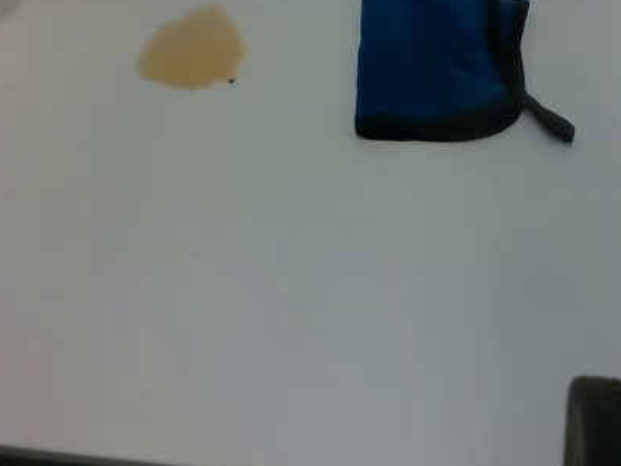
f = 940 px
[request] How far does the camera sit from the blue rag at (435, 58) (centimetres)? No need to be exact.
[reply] 59 cm
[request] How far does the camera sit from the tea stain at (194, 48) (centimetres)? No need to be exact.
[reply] 61 cm
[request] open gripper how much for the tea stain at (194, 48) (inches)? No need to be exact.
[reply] 3 in
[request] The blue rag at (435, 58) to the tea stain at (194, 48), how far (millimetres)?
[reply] 157 mm
